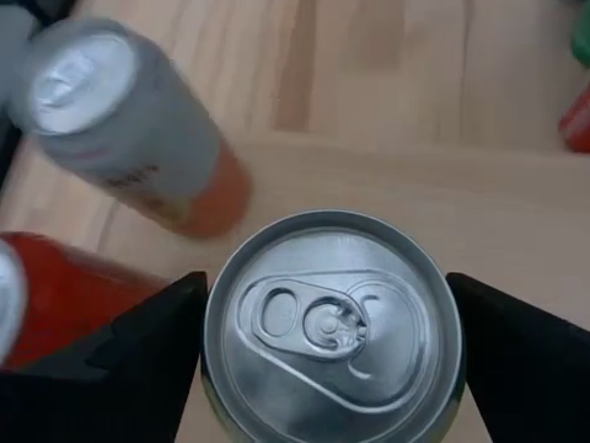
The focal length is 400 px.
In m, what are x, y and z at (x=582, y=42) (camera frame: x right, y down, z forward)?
(0.192, -0.120, 0.267)

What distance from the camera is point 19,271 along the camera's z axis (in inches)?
5.07

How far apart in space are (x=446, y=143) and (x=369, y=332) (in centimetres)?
23.6

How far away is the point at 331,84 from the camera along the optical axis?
0.325 m

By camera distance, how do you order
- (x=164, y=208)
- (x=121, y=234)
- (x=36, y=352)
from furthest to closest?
(x=121, y=234), (x=164, y=208), (x=36, y=352)

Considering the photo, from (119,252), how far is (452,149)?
0.224 meters

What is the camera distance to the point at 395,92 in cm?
31.0

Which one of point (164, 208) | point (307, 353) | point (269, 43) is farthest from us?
point (269, 43)

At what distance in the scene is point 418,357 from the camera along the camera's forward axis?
0.084 m

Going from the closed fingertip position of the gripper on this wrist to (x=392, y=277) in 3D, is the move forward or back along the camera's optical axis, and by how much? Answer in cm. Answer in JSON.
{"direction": "back", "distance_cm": 1.8}

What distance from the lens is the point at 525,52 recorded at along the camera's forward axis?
29.8cm

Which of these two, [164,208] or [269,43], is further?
[269,43]

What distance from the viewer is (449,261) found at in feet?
0.722

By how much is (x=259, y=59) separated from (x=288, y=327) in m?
0.312

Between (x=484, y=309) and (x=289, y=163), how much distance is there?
0.624 feet

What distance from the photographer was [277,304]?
0.090m

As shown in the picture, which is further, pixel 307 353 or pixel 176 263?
pixel 176 263

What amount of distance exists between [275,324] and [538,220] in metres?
0.191

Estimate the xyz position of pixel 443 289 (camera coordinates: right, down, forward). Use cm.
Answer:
(3.3, 1.5, 9.0)

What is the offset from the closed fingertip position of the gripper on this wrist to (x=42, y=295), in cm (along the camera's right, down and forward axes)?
(-9.1, 0.4, 1.8)

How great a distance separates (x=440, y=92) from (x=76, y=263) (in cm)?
27.1

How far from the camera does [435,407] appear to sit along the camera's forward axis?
0.264ft

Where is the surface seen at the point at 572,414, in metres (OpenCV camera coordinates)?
(0.045, 0.031, 0.064)

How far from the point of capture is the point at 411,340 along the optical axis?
8.5 cm

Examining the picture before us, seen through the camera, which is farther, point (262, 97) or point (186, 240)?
point (262, 97)

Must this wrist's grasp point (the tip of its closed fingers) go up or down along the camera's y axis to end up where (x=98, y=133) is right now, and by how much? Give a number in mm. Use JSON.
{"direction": "up", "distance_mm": 52}

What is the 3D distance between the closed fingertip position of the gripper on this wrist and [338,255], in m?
0.019
